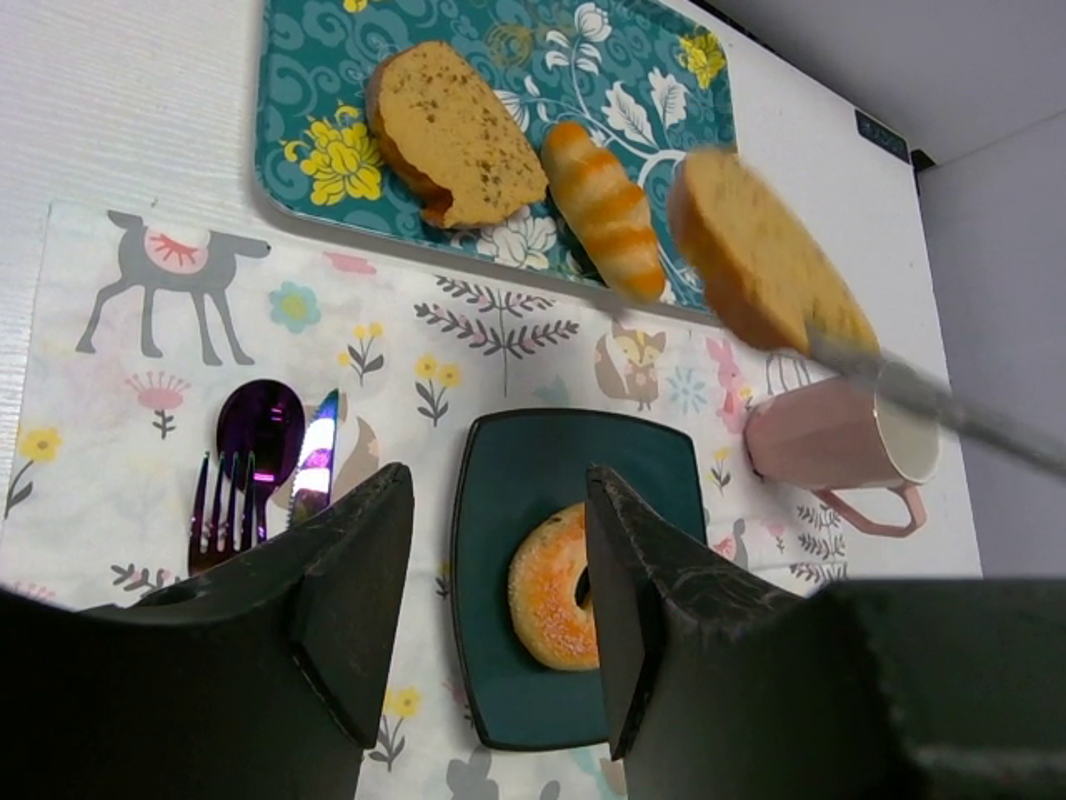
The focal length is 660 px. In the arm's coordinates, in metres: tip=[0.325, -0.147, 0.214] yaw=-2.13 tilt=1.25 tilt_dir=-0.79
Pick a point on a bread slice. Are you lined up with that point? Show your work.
Bread slice: pixel (758, 250)
Spot straight below the gripper: (275, 543)
Offset right in the picture: about 0.062 m
Offset up in the picture: about 0.063 m
Picture right, in the arm's axes = (cos(yaw), sin(yaw)) = (cos(-2.13), sin(-2.13)) = (-0.531, -0.848)
Picture up, in the arm's axes = (-sin(yaw), cos(yaw)) = (0.848, -0.531)
Move = offset right * picture right + offset up * picture up = 0.062 * (-0.531, -0.848) + 0.063 * (0.848, -0.531) = (0.021, -0.086) m
Goal = tip + move = (0.325, -0.147) + (0.021, -0.086) = (0.346, -0.233) m
Distance to move = sqrt(0.021^2 + (-0.086)^2) = 0.089 m
Lined up (within 0.02 m)? 0.089 >= 0.02, so no
